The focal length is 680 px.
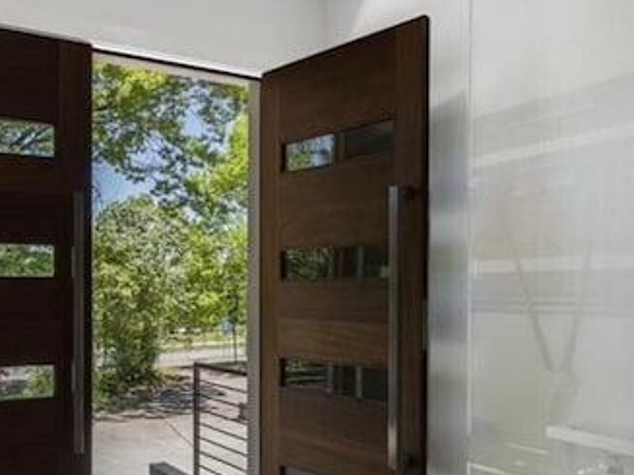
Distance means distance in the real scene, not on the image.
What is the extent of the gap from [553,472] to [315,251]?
124 cm

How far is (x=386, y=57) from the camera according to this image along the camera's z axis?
8.99 ft

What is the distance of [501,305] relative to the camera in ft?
8.23

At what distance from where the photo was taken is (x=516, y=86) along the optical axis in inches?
101

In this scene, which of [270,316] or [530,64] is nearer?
[530,64]

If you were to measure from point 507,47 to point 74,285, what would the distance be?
1841 mm

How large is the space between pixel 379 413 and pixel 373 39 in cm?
147

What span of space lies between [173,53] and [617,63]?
5.52 feet

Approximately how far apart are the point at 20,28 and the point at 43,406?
1.48 metres

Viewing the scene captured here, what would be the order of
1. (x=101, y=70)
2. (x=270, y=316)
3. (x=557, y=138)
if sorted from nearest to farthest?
(x=557, y=138)
(x=270, y=316)
(x=101, y=70)

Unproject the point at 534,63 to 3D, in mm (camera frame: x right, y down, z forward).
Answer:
(726, -593, 2527)

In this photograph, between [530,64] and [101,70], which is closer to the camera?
[530,64]

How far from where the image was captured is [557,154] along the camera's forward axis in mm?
2425

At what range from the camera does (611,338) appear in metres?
2.25

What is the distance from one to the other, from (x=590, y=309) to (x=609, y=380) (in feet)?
0.74

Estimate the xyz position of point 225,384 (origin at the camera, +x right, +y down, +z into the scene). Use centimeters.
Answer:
(-63, 101, 459)

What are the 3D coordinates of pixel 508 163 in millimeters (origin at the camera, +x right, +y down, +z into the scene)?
(657, -253, 2553)

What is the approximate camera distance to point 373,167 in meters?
2.76

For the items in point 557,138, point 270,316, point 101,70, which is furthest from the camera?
point 101,70

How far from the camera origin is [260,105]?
328 cm

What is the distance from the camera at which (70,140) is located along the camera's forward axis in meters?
2.64

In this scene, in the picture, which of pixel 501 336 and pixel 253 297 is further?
pixel 253 297

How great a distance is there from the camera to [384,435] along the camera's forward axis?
2.66m
